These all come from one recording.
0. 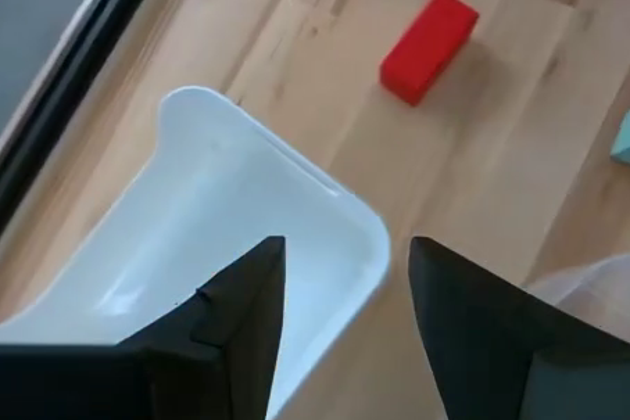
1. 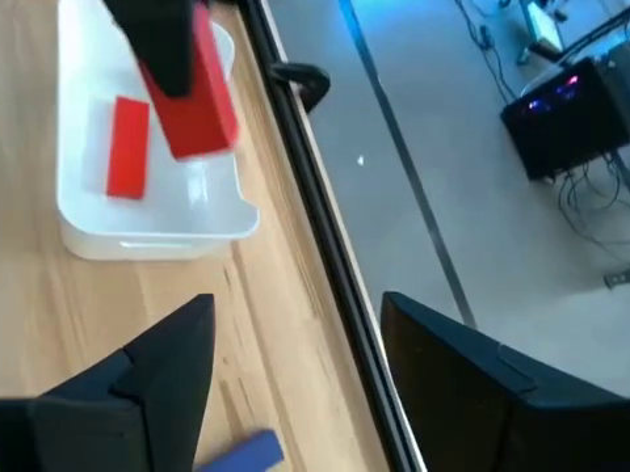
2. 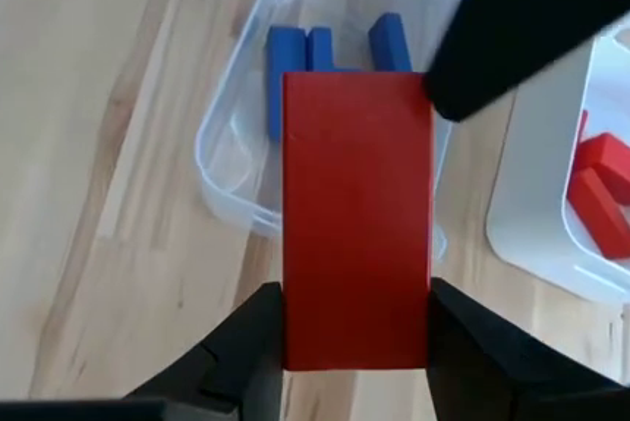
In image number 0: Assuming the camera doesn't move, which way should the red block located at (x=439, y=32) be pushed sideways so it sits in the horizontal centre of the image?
left
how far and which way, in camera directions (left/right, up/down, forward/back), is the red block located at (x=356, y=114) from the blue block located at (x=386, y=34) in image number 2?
left 5 centimeters, down 11 centimeters and back 24 centimeters
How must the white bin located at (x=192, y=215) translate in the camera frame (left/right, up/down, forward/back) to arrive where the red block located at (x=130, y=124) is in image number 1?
left 5 centimeters, up 8 centimeters and back 2 centimeters
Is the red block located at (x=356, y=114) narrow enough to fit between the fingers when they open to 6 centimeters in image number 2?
yes
